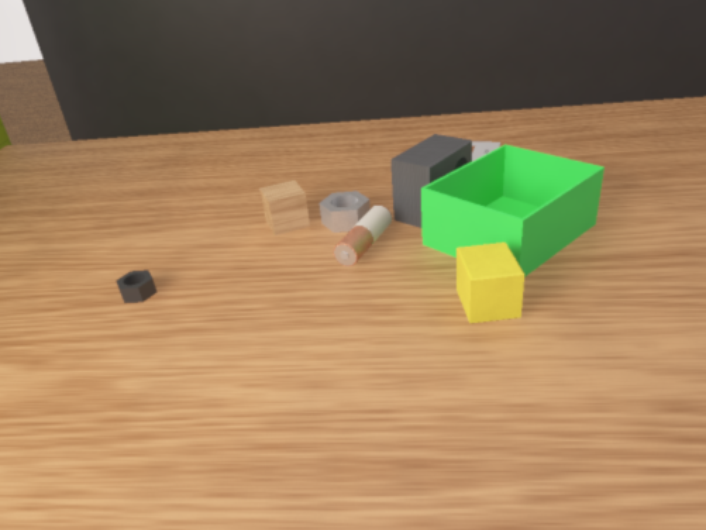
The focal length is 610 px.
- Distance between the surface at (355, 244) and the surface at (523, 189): 169 mm
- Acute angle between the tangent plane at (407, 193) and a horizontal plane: 90°
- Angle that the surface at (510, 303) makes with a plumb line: 0°
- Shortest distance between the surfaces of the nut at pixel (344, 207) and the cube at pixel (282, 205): 11 mm
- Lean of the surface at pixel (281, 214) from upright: 0°
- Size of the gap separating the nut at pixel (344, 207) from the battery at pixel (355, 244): 5 mm
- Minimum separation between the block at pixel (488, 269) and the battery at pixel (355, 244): 82 mm
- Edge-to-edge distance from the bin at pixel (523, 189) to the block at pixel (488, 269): 10 mm
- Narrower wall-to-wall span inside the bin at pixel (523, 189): 87 mm
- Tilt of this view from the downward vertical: 59°
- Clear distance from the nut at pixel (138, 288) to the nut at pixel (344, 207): 156 mm
